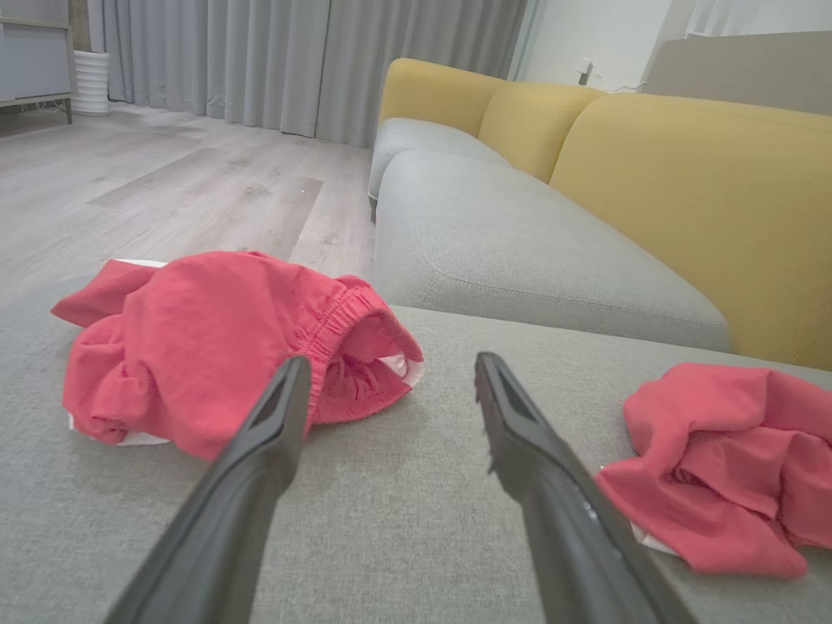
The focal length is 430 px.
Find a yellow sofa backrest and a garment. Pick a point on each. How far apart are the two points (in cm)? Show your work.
Yellow sofa backrest: at (744, 208), depth ≈ 75.3 cm
Garment: at (771, 458), depth ≈ 21.4 cm
Offset in the image plane ≈ 53.7 cm
Depth offset = 75.3 - 21.4 = 53.9 cm
Straight-line distance = √(offset in the image plane² + depth offset²) = √(53.7² + 53.9²) = 76.1 cm
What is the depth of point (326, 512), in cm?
20.5
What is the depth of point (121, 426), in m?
0.20
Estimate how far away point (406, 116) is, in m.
2.63
